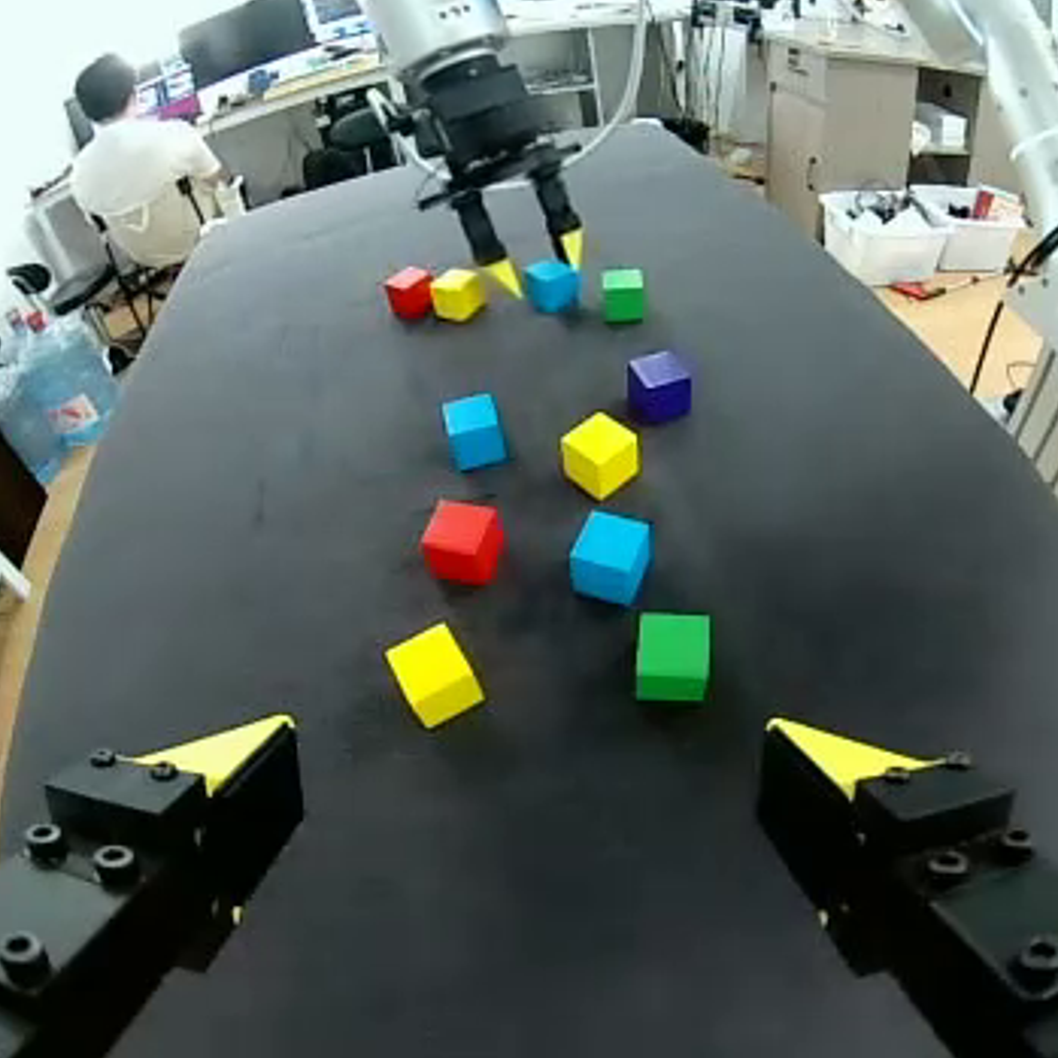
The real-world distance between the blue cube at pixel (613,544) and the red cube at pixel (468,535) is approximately 7 cm.
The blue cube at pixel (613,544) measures 4 cm across.
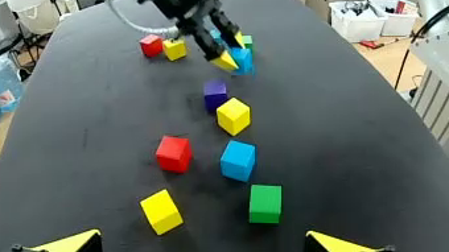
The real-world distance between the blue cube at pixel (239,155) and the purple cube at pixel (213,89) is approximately 12 cm.
